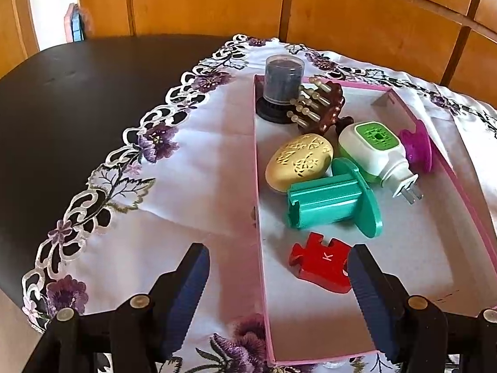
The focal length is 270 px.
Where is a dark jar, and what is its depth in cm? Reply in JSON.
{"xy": [282, 85], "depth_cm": 27.2}
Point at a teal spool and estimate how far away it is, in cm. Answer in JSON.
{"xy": [333, 206], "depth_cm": 18.9}
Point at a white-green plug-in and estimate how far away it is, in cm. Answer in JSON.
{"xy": [377, 149], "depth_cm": 21.6}
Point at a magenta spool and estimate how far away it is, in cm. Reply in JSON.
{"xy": [416, 144], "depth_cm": 24.0}
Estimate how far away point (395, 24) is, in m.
0.453
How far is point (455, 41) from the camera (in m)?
0.437
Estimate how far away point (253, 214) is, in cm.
21.4
